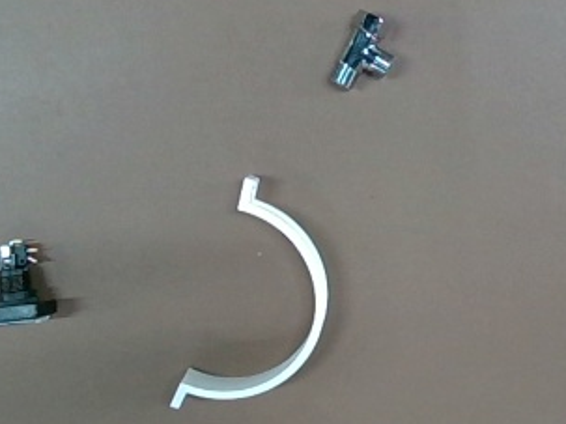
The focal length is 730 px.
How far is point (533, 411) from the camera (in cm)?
58.7
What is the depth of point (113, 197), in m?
0.572
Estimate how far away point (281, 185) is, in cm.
56.8
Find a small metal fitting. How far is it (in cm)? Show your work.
Pixel: (361, 56)
Endpoints: (346, 46), (391, 65)
Size in the image = sqrt((391 - 346)^2 + (65 - 46)^2) = 49 px
Actual size ≈ 3.6 cm
Depth = focal length * actual size / size in the image = 730 * 3.6 / 49 = 53.6 cm
